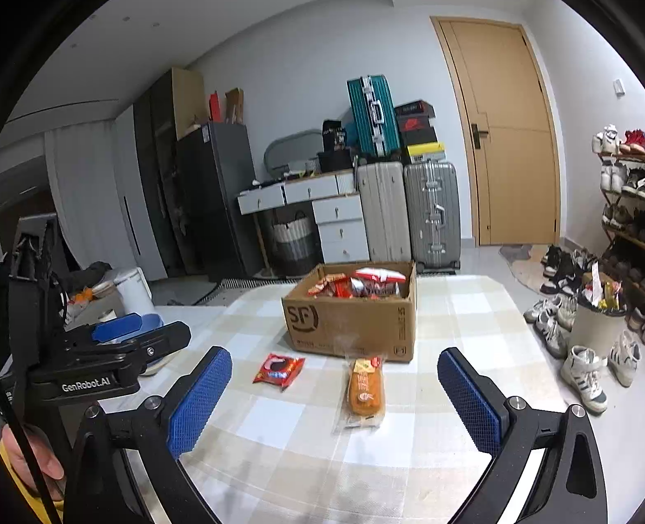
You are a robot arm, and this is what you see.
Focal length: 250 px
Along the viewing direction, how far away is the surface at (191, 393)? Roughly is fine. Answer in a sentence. The surface at (191, 393) is at a depth of 7 cm.
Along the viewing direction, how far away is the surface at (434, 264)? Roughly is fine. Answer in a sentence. The surface at (434, 264) is at a depth of 180 cm.
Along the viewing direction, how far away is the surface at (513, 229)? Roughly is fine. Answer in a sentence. The surface at (513, 229) is at a depth of 193 cm.
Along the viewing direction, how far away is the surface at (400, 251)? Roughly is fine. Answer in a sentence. The surface at (400, 251) is at a depth of 187 cm.
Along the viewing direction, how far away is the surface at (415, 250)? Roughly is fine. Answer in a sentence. The surface at (415, 250) is at a depth of 182 cm.
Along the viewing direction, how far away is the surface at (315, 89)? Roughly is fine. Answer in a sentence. The surface at (315, 89) is at a depth of 206 cm.
